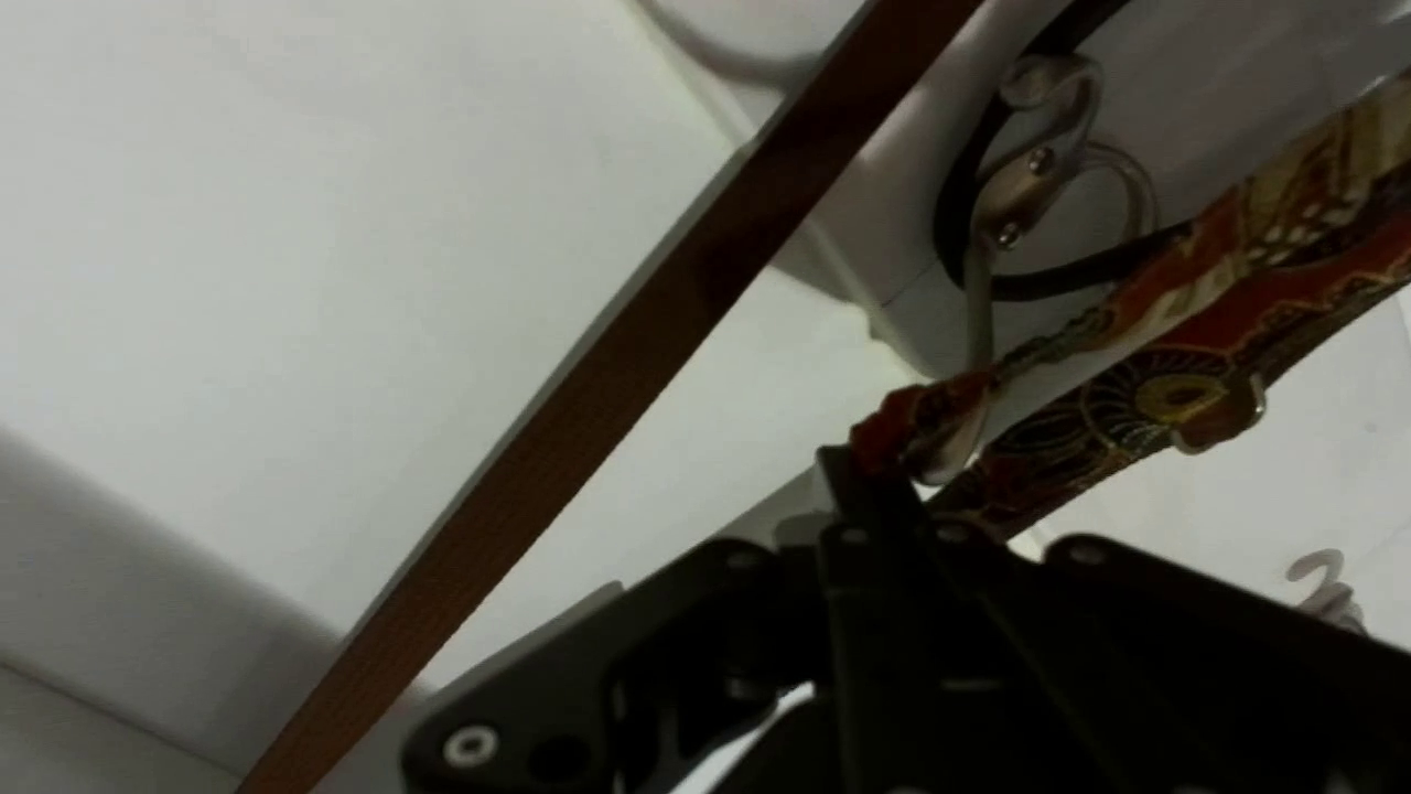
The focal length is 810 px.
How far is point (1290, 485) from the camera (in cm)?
28.3
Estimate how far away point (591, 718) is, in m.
0.089
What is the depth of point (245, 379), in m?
0.187
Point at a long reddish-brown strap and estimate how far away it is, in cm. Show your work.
Position in the image: (708, 260)
Edge pixels: (568, 362), (638, 420)
Size in the image = √((638 - 568)² + (420 - 362)²) = 91 px
Actual size ≈ 2.1 cm
Distance from the camera = focal length × actual size / size in the image = 810 × 2.1 / 91 = 18.7 cm
